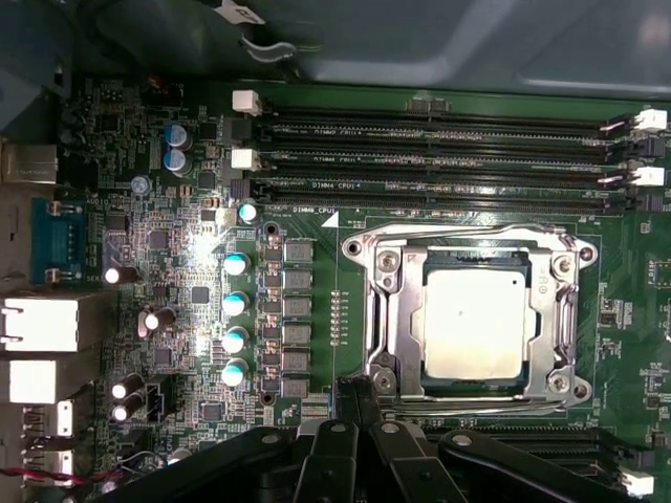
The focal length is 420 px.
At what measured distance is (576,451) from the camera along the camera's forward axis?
16.7 cm

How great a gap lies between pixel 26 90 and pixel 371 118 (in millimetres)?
111

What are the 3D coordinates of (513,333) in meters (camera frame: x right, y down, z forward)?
(0.070, 0.029, 0.162)

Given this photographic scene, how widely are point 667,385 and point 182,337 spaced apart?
20.2 cm

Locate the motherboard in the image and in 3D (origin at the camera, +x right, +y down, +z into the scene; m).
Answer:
[157, 209], at (-0.068, -0.020, 0.161)

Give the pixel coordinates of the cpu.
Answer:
(474, 323)

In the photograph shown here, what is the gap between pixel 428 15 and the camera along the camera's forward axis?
0.400 feet

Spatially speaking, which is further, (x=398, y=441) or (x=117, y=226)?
(x=117, y=226)

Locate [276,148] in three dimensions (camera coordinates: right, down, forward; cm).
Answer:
(-2.2, -4.2, 15.8)

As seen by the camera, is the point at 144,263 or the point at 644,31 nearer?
the point at 644,31

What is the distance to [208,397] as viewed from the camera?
0.540ft

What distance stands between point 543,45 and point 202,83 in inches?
4.80

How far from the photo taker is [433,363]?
16.1 cm

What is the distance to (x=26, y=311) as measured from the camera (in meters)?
0.13

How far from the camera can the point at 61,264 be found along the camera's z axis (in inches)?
6.05

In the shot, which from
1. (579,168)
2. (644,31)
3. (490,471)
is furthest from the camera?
(579,168)

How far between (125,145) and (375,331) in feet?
0.40

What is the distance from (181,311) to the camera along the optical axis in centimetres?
16.3

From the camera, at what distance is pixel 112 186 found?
6.32 inches
